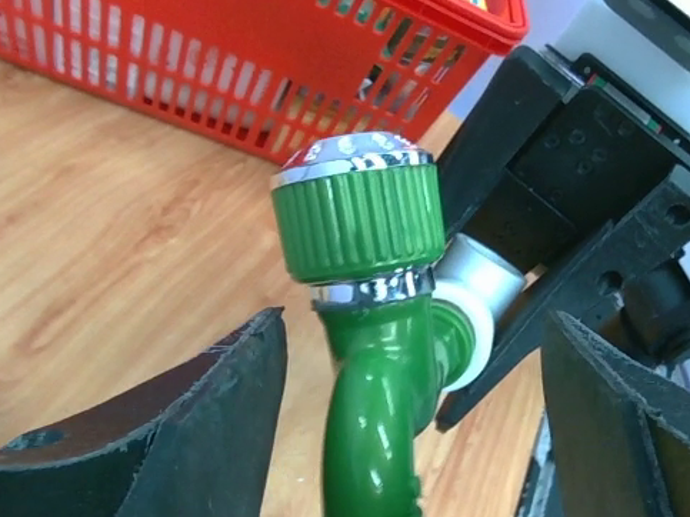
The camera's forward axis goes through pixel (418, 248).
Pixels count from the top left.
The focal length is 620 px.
Prompt: Estimate the position of the green faucet with respect to the gripper's fingertips: three numbers x, y, z in centimetres, camera axes x right, y up, z forward.
Response: (-0.1, 0.4, -1.5)

